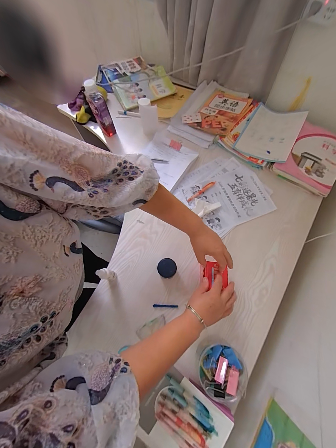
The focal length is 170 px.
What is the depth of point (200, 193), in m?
0.65
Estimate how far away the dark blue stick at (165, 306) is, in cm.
52.4
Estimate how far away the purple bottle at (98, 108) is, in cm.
67.6
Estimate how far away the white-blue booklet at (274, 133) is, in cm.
70.8
